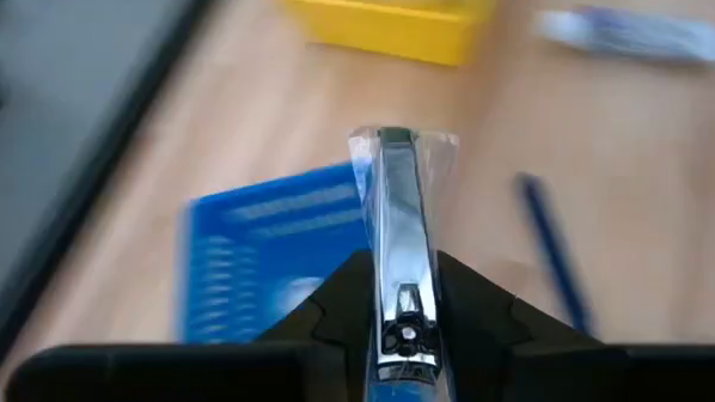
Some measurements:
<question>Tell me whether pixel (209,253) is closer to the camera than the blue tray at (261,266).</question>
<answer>yes</answer>
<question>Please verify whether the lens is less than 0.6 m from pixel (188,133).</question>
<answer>yes</answer>
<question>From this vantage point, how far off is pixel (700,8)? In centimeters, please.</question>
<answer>Pixel (700,8) sits about 24.1 cm away.</answer>
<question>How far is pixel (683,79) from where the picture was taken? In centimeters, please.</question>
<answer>22.7 cm or so.</answer>
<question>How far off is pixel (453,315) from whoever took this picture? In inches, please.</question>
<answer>3.0 in from the camera.</answer>
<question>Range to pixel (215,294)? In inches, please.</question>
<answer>8.2 in or so.</answer>
